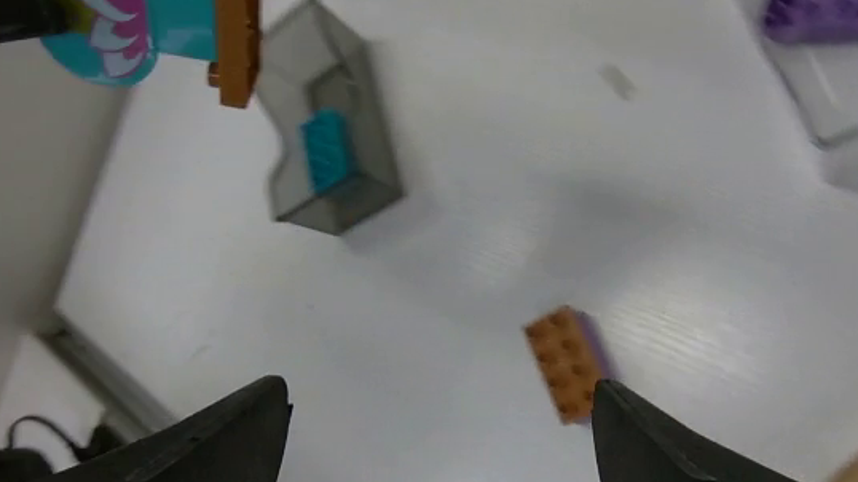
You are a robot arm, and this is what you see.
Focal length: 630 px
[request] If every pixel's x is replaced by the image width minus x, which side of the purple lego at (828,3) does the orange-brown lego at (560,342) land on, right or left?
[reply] right
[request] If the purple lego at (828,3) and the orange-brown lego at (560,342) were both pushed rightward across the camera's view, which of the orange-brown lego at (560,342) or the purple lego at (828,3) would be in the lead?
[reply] the purple lego
